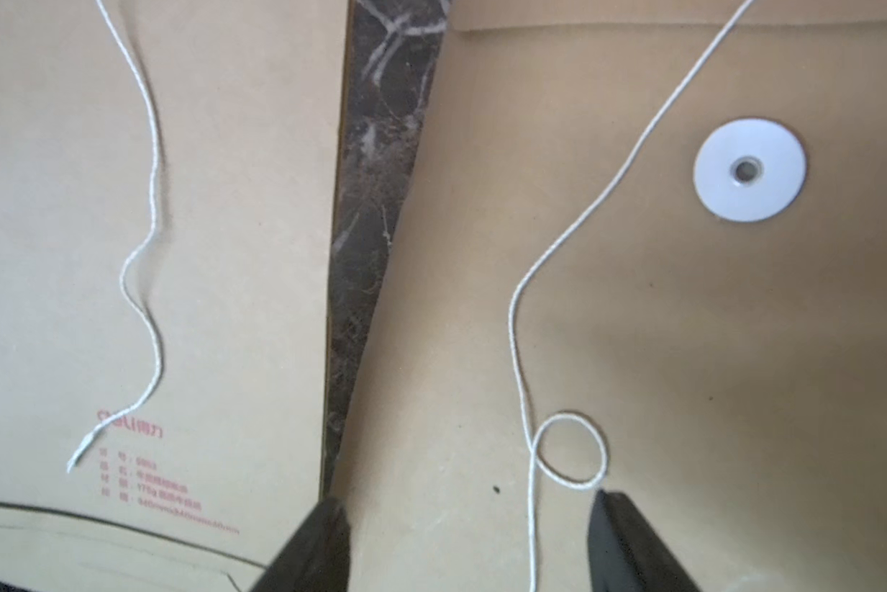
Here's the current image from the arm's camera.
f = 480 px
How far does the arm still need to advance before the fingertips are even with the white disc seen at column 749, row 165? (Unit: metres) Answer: Looks like 0.060 m.
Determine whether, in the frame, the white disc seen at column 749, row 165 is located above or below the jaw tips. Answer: The white disc seen at column 749, row 165 appears above the jaw tips in the frame.
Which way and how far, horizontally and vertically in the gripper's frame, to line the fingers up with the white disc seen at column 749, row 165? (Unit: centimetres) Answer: You'd move 7.2 cm to the right and 4.9 cm up.
